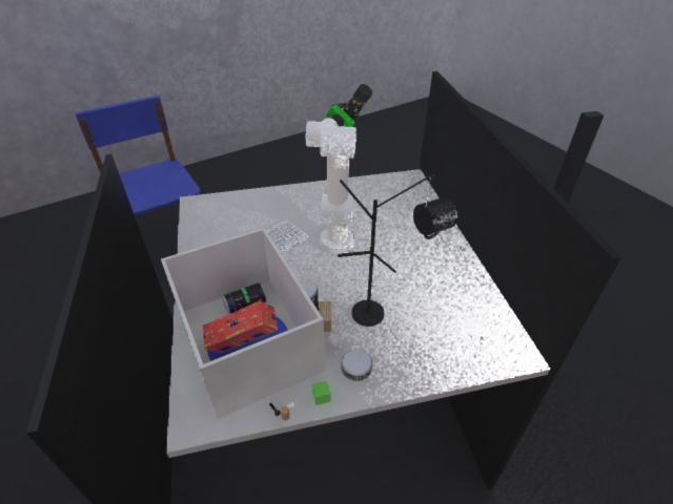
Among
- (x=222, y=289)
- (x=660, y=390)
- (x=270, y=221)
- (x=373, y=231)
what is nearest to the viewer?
(x=373, y=231)

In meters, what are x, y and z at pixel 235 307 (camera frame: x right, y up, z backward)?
(-0.300, -0.164, -1.389)

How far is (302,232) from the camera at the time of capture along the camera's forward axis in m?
1.70

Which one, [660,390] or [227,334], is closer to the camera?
[227,334]

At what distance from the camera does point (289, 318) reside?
4.640 feet

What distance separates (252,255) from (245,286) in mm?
122

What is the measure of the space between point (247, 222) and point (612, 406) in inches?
72.09

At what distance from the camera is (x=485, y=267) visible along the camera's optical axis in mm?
1573

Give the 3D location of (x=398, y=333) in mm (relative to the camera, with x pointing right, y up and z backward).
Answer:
(183, -243, -1373)

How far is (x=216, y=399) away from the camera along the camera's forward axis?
3.688 ft

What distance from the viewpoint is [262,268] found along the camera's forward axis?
1.48 metres

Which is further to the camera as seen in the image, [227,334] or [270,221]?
[270,221]

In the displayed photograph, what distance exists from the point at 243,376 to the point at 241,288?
42.2 centimetres

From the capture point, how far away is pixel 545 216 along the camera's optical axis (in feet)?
3.94

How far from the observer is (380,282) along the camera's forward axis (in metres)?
1.53

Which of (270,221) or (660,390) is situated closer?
(270,221)

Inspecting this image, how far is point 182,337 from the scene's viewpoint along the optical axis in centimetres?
136.8

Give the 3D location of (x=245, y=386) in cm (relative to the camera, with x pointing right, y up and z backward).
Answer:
(-22.3, -33.2, -115.0)

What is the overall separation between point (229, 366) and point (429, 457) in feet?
3.99

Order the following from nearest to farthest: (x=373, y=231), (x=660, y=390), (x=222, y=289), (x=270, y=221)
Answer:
(x=373, y=231) → (x=222, y=289) → (x=270, y=221) → (x=660, y=390)

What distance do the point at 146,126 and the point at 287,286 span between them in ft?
5.77

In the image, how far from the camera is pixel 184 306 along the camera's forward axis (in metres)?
1.43

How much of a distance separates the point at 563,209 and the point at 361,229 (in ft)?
2.53
